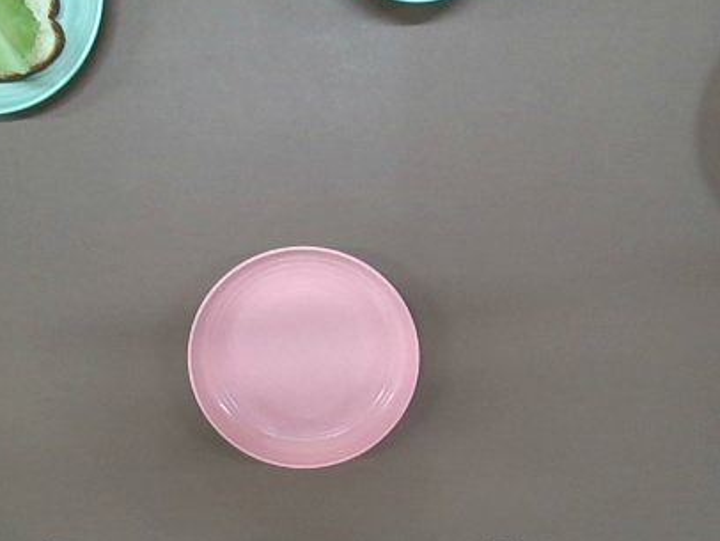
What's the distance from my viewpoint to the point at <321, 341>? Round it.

It's 60 centimeters away.

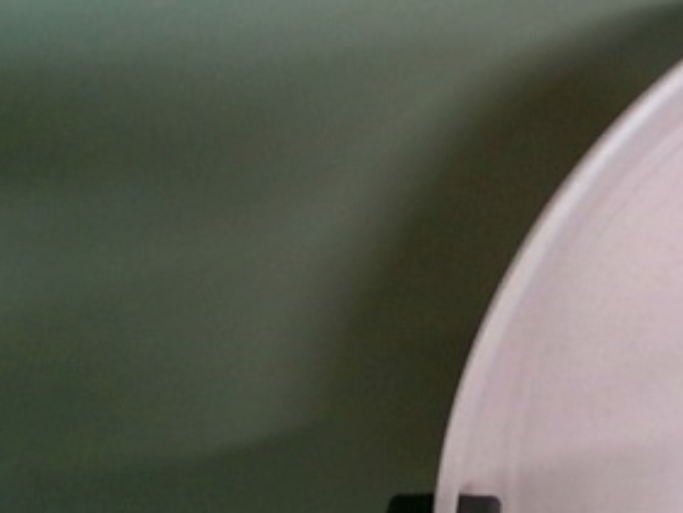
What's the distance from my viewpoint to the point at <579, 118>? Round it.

It's 20 centimeters away.

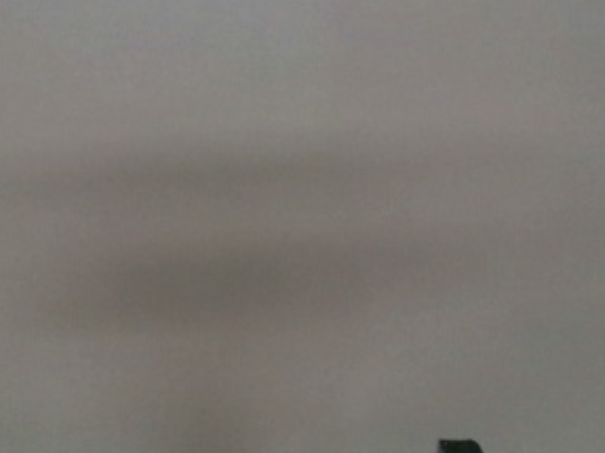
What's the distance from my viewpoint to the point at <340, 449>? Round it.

It's 74 centimeters away.

